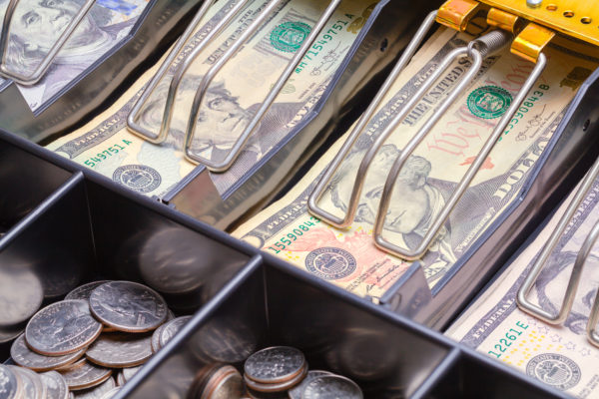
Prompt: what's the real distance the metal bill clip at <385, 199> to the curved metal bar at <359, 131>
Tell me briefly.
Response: Roughly 29 mm.

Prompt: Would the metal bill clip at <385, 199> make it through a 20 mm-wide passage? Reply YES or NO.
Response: NO

